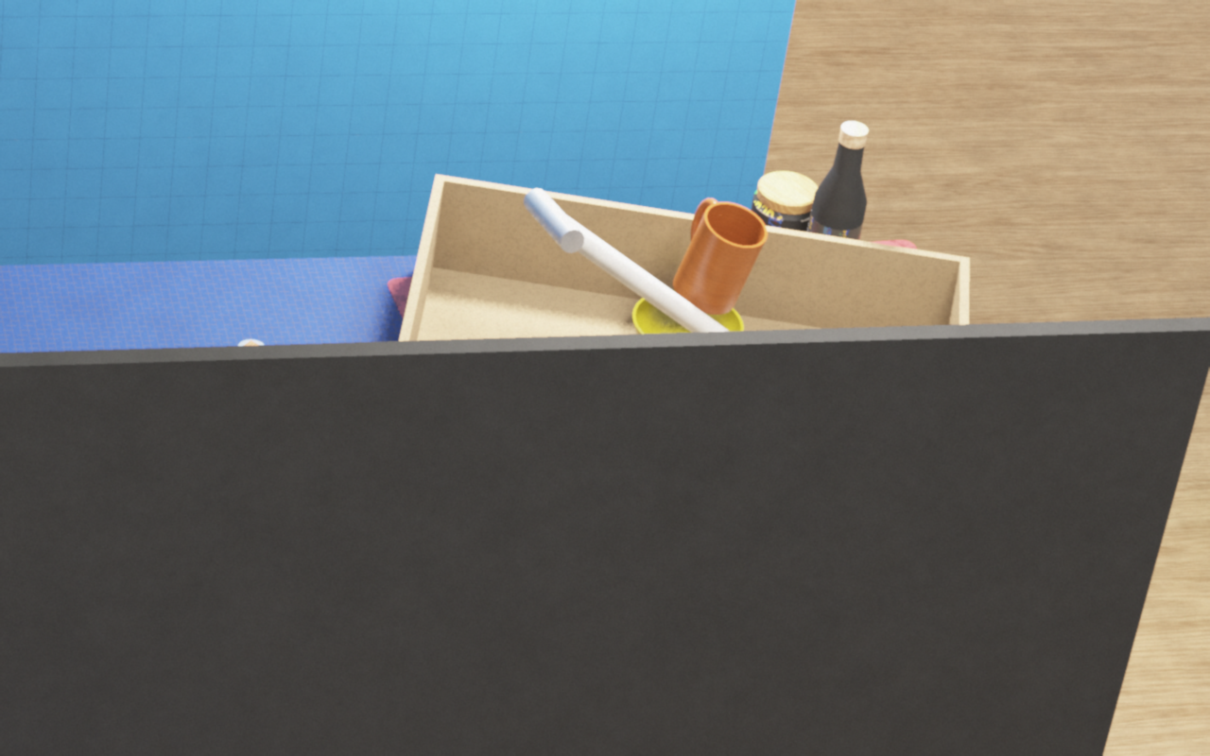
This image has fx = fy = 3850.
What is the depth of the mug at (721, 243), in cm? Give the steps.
Real span ≈ 11.9 cm
Edge pixels: (692, 305), (740, 206)
Span in pixels = √((740 - 692)² + (305 - 206)²) = 110 px
Distance = focal length · real span / span in pixels = 3850 · 11.9 / 110 = 416.5 cm
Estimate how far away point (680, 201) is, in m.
4.831
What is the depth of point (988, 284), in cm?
613.1
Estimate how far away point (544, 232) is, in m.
4.294
